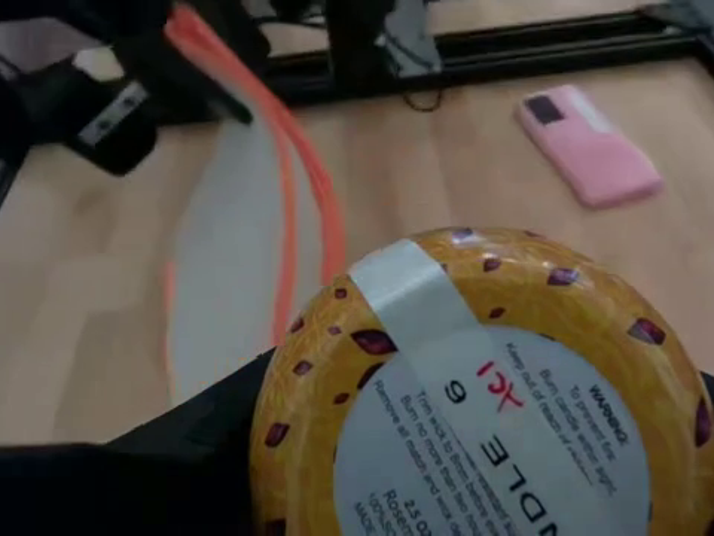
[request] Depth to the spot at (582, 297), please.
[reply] roughly 5.4 cm
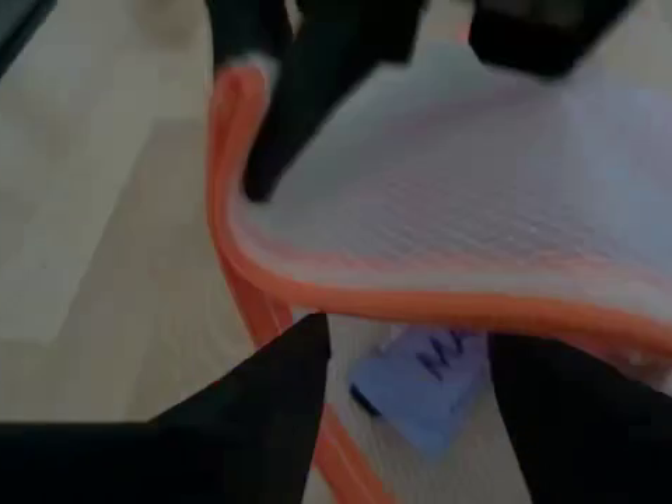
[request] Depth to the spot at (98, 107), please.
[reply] roughly 28.4 cm
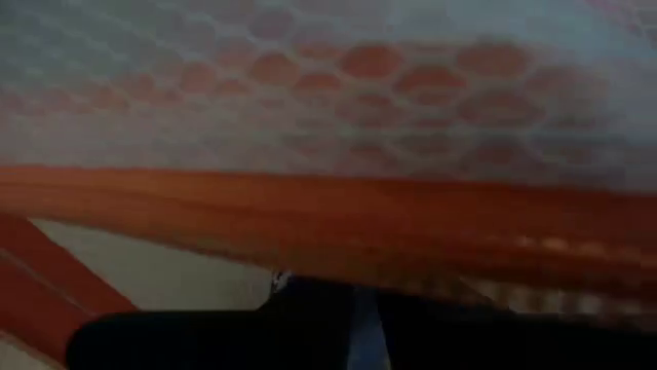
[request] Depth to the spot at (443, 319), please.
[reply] roughly 5.3 cm
